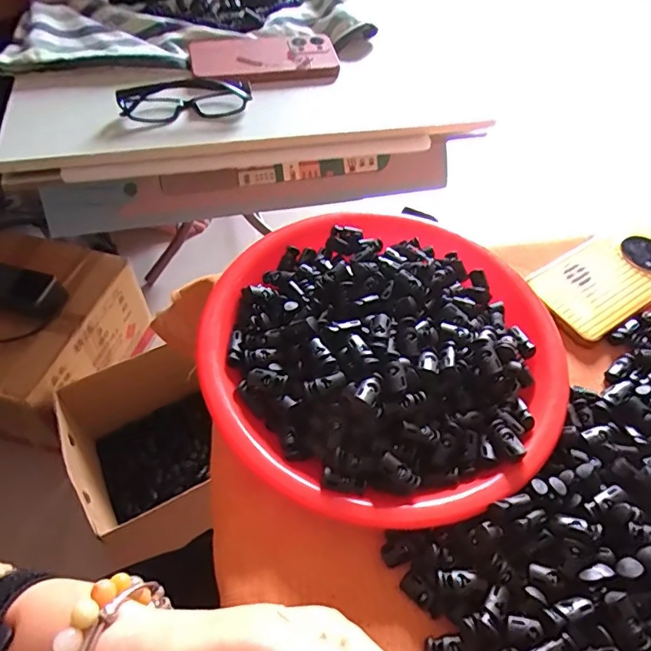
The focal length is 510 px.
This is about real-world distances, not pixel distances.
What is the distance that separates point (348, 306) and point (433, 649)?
0.22 meters

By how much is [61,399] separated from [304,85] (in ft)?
1.74

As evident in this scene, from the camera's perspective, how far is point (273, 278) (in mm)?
407

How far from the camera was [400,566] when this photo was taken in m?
0.30

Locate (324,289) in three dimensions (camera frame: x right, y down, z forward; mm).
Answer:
(-1, -27, 386)

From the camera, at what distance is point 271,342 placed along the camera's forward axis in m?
0.36

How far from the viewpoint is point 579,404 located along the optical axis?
1.205 ft

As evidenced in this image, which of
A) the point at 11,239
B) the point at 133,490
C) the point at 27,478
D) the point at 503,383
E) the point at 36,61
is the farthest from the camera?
the point at 27,478

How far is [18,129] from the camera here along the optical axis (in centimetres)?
66.9

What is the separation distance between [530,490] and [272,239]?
0.27 metres

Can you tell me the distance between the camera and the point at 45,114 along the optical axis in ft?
1.94

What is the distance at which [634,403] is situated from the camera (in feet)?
1.18

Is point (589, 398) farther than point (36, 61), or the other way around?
point (36, 61)

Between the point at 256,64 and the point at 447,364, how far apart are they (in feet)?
1.51

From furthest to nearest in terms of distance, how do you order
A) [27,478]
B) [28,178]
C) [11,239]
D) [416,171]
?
[27,478]
[11,239]
[416,171]
[28,178]

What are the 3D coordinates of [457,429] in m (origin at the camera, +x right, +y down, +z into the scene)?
(0.085, 0.067, 0.326)

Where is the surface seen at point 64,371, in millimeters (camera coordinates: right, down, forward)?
(-376, 66, 731)

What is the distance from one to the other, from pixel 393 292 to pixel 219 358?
5.56 inches

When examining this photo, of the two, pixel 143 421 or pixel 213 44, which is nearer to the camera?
pixel 213 44

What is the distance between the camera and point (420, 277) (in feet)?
1.29

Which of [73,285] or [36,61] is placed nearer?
[36,61]

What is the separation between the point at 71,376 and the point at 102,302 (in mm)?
123

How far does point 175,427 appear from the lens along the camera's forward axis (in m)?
0.81
